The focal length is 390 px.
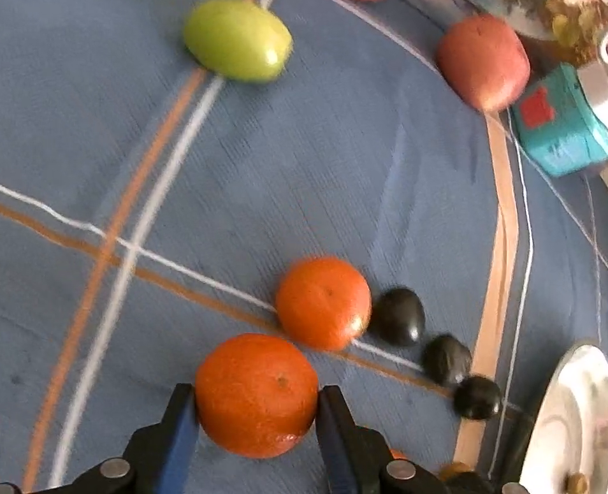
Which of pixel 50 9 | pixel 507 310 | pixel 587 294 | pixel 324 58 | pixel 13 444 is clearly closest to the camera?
pixel 13 444

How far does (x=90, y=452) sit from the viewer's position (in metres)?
0.105

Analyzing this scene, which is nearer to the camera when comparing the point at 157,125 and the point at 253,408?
the point at 253,408

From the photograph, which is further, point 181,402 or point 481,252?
point 481,252

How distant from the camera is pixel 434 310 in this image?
0.198 m

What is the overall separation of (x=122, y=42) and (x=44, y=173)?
7.7 cm

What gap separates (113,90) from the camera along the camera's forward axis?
0.145 metres

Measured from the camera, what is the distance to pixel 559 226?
312mm

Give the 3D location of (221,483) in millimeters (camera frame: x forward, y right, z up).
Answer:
(125, -29, -88)

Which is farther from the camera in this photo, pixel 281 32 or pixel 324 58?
pixel 324 58

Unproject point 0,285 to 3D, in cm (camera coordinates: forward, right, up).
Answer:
(10.5, -10.4, -1.1)

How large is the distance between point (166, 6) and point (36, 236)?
0.138 metres

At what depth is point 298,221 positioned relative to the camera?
6.73 inches

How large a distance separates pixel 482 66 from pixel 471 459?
0.260 m

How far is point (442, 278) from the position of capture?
0.674 feet

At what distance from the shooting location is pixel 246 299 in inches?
5.91

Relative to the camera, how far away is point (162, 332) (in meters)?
0.131

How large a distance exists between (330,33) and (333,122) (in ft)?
0.239

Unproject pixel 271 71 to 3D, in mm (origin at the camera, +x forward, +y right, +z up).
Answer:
(168, -13, 81)

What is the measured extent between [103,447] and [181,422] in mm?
50

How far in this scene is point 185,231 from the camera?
14.6 cm

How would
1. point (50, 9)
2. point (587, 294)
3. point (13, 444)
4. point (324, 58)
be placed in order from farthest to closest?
point (587, 294) > point (324, 58) > point (50, 9) > point (13, 444)

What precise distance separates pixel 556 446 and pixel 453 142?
256 millimetres
